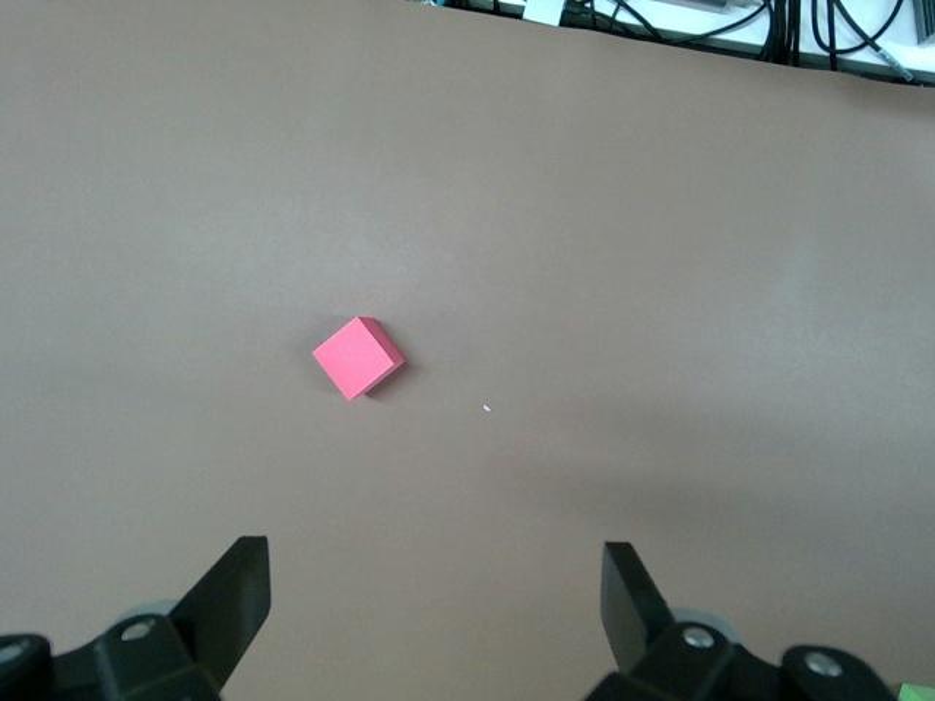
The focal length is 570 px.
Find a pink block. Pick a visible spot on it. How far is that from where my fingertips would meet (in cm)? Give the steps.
Where the fingertips would meet: pixel (436, 570), depth ≈ 16.4 cm
Pink block: pixel (358, 357), depth ≈ 56.3 cm
Forward = object depth − fingertip depth = 56.3 − 16.4 = 39.9 cm
Right of the fingertips ≈ -10.2 cm
Down from the fingertips ≈ -6.2 cm
Distance = √(forward² + right² + down²) = √(39.9² + (-10.2)² + (-6.2)²) = 41.6 cm
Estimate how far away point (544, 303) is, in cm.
60.6
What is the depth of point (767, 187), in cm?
58.9
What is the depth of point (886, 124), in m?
0.58
